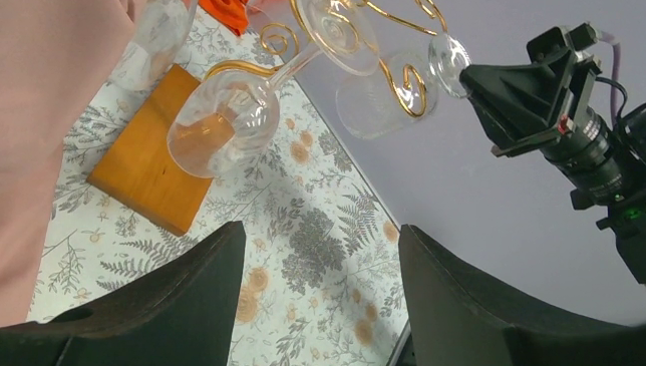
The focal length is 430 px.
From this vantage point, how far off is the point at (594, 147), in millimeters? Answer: 370 mm
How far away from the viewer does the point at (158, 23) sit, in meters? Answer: 0.341 m
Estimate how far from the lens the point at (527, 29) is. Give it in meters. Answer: 0.652 m
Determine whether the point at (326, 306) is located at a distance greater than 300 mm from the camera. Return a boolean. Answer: true
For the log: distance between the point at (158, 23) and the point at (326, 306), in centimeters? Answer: 44.4 cm
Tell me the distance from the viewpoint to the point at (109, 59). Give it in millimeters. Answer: 238 mm
